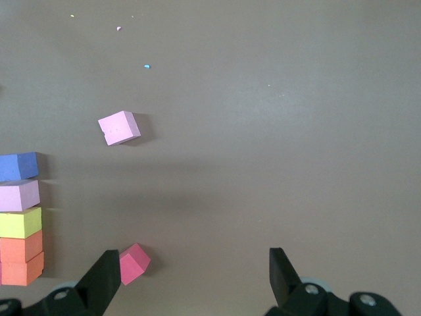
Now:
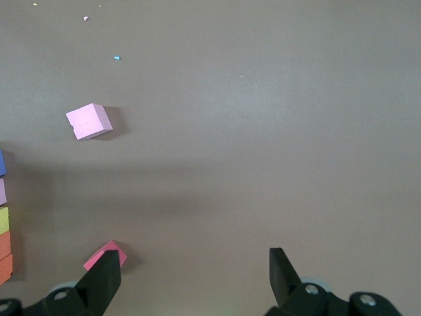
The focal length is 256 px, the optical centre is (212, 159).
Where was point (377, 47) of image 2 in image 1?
[411, 55]
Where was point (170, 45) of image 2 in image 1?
[198, 54]
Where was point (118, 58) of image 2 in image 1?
[148, 66]
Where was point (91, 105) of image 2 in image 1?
[122, 112]
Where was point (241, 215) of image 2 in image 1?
[264, 223]
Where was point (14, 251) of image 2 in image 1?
[46, 249]
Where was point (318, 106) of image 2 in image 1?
[346, 116]
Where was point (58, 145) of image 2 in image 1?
[89, 150]
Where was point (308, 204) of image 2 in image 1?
[333, 215]
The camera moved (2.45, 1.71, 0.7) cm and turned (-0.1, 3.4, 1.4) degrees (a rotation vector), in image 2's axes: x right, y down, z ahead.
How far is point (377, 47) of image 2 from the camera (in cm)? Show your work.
In image 1: (411, 55)
Lens distortion: small
Corrected for the turn = (411, 55) rotated by (0.1, -3.4, -1.4) degrees = (385, 54)
Shift in x = 385 - 377 = 8 px, too small to triangulate
Depth: about 58.9 cm
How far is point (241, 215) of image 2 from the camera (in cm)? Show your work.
In image 1: (264, 223)
Lens distortion: small
Corrected for the turn = (264, 223) rotated by (0.1, -3.4, -1.4) degrees = (250, 221)
Shift in x = 250 - 241 = 9 px, too small to triangulate
Depth: about 63.3 cm
